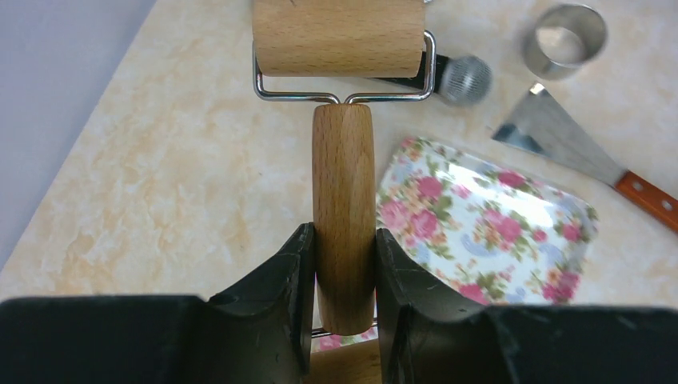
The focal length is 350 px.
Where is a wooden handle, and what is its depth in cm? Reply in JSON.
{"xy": [344, 204], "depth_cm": 12.7}
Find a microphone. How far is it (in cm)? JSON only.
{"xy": [464, 72], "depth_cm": 34.0}
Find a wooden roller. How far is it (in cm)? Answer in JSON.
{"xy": [321, 38], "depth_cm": 12.0}
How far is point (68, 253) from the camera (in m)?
0.413
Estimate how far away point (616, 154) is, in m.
0.360
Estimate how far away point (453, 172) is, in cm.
37.3
